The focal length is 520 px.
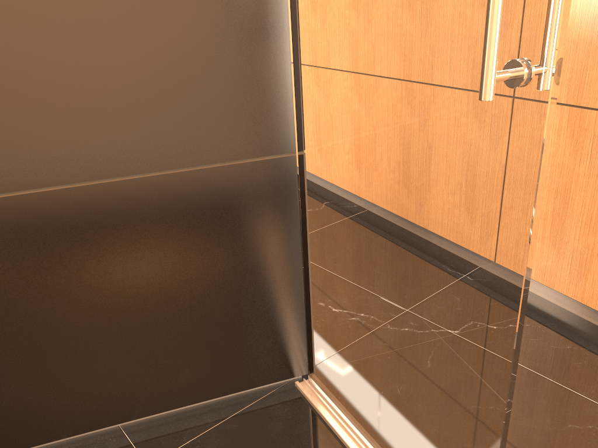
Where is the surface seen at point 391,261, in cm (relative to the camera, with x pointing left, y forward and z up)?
(-24, 132, -9)

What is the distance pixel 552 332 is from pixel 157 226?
173cm

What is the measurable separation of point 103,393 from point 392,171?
1.23 m

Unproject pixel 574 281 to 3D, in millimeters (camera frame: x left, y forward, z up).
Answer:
(-1204, 2264, -251)

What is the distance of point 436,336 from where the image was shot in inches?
48.4

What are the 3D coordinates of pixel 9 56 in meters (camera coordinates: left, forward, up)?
(0.73, 1.30, 0.42)

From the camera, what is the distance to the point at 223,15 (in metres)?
1.43

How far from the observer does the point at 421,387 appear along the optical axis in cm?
134

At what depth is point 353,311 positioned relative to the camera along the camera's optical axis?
1560 mm

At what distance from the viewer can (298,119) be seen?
158 centimetres

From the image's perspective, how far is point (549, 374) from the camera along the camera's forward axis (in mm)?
2008

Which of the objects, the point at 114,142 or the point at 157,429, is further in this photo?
the point at 157,429

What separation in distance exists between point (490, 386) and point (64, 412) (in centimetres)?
137

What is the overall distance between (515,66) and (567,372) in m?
1.58

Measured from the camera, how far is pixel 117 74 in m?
1.40

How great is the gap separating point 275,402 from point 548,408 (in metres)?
0.98

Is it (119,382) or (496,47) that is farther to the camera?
(119,382)

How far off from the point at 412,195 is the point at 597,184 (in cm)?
129

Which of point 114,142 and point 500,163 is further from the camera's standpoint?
point 114,142

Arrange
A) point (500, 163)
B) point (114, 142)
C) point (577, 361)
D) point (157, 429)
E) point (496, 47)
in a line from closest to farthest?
point (496, 47) < point (500, 163) < point (114, 142) < point (157, 429) < point (577, 361)

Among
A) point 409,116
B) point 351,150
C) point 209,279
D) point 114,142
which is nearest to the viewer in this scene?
point 409,116

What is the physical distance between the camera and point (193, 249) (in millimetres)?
1655

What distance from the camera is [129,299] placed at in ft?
5.41
